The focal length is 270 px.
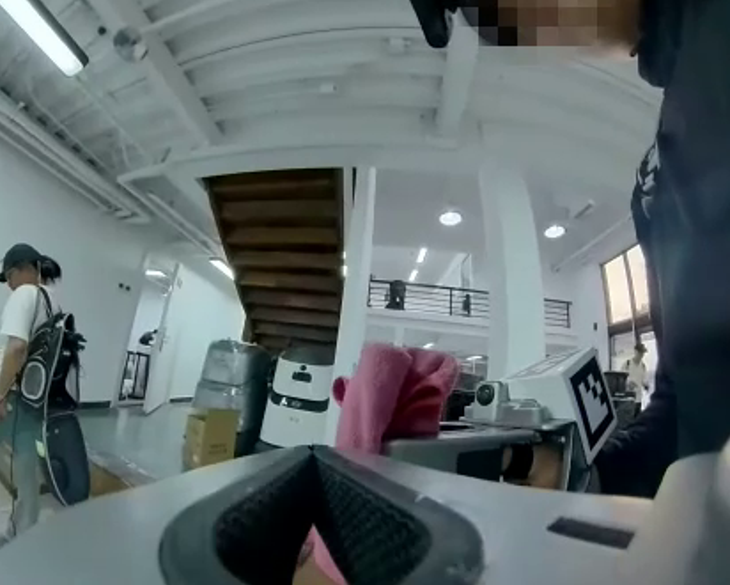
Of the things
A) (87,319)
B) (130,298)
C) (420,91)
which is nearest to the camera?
(420,91)

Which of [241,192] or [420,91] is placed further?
[241,192]

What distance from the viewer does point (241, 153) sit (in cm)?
182.3

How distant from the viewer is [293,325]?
3457 mm

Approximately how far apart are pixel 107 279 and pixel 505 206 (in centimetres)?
396.3

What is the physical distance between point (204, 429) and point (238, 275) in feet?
6.038

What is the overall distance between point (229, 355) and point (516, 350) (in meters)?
2.383

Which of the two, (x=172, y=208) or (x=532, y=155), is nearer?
(x=532, y=155)

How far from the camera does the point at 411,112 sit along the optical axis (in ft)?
5.973

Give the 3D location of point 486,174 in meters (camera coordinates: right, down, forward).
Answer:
(0.881, -0.836, 1.840)

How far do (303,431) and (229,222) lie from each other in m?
2.257

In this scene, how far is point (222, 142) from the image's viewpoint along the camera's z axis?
1870 millimetres

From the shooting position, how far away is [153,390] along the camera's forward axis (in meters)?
2.729

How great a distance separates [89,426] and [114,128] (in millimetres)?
2944

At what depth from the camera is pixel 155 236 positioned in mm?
3050

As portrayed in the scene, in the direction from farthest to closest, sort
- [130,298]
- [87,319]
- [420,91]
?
[130,298], [87,319], [420,91]

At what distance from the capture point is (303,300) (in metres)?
3.179

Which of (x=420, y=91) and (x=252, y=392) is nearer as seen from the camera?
(x=420, y=91)

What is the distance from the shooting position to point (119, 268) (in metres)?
2.472

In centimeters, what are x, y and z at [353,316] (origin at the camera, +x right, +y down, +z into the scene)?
(-6.9, 14.9, 167.7)

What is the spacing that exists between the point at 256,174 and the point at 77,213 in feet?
6.727

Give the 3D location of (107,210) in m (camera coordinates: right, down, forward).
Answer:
(-2.899, -1.051, 2.169)

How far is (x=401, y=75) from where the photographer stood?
152.7 centimetres
